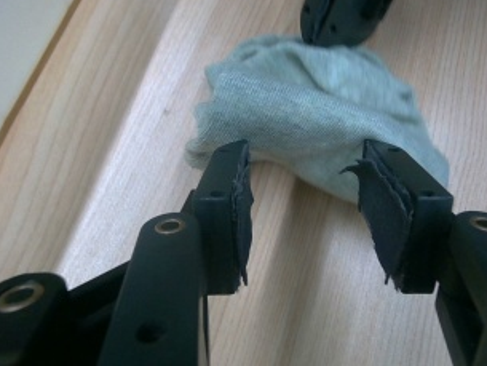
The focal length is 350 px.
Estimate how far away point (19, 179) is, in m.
0.137
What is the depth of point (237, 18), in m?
0.161
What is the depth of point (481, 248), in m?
0.065
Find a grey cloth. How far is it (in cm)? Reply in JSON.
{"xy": [307, 98], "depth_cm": 10.2}
